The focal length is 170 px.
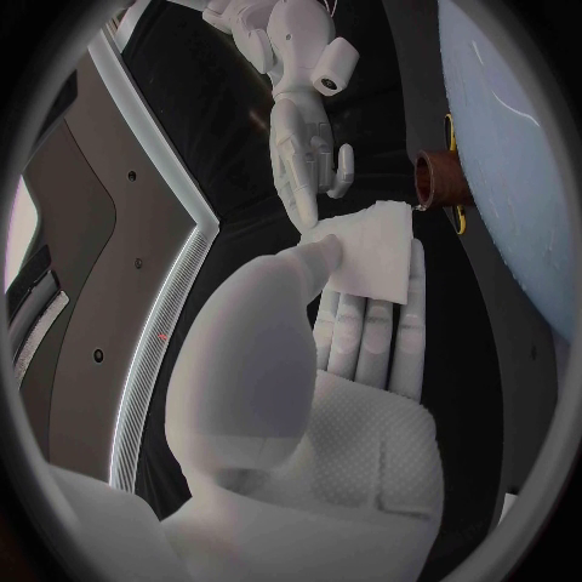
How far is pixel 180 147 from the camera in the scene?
96.4 cm

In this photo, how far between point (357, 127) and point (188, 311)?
151.1cm

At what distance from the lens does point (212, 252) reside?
1.297m

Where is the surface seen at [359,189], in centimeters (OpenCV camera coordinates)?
(36.7, -45.0, 79.6)

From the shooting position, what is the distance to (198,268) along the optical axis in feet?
4.179

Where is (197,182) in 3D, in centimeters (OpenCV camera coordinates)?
(-84.3, -77.3, 118.9)

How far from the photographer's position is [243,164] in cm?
101.5

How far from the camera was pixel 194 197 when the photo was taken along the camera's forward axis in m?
1.191

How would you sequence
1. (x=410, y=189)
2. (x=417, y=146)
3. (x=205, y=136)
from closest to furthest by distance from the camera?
(x=417, y=146) → (x=410, y=189) → (x=205, y=136)

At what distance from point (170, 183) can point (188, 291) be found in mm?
732

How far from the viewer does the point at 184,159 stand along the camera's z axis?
104.5 centimetres

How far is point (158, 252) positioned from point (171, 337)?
535mm

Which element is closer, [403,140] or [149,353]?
[403,140]

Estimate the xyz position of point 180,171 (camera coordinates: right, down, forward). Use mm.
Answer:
(-935, -801, 1041)

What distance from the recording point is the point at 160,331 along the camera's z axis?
1.005 m

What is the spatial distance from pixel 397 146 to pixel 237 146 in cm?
102.1

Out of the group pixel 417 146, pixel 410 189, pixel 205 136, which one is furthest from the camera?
pixel 205 136

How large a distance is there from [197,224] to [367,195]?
4.343ft

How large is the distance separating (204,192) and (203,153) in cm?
32.3

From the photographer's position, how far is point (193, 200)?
118.6 cm

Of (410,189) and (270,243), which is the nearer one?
(410,189)

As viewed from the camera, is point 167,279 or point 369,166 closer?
point 369,166

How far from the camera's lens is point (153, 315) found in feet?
3.157
